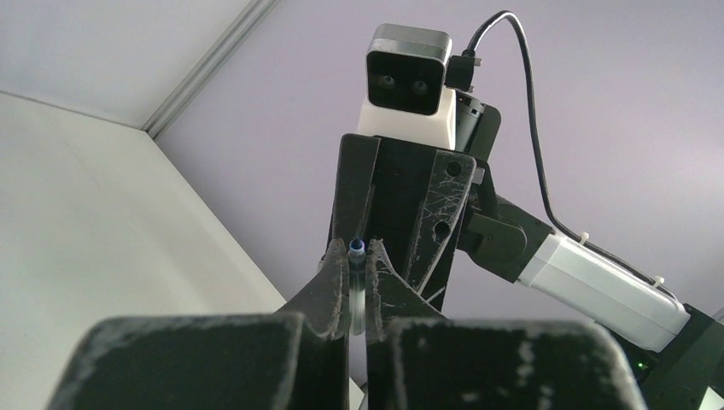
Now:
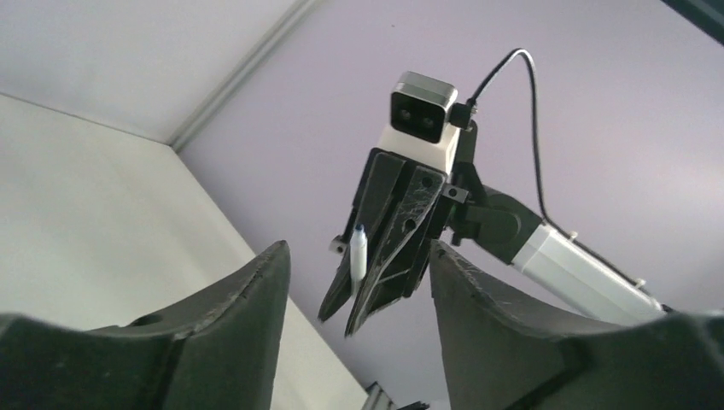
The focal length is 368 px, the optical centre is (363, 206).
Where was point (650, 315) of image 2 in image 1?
[674, 319]
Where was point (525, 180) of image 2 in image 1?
[529, 165]
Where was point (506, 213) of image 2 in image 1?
moved
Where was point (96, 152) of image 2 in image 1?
[56, 141]
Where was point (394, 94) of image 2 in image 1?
moved
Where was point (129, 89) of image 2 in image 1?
[93, 68]
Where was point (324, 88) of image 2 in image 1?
[311, 66]
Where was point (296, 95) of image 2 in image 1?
[282, 74]
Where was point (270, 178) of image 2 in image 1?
[255, 165]
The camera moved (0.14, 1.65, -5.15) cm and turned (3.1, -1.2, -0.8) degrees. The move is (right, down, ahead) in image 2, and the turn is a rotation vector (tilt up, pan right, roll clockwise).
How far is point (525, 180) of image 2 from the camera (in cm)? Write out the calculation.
Match in image 1: (529, 165)
Lens distortion: small
Corrected for the turn = (529, 165) rotated by (-3.1, 1.2, 0.8) degrees = (538, 187)
Shift in x = 538 - 525 = 13 px
Pixels from centre = 538 - 363 = 175 px
Depth = (focal length × move right - pixels from centre × move ahead) / shift = (368 × 0.14 - 175 × (-5.15)) / 13 = (51.52 - (-901.25)) / 13 = 952.77 / 13 = 73.3 cm
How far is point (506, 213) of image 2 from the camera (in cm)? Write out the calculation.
Match in image 1: it moved, so can't triangulate
Estimated depth ≈ 33.9 cm
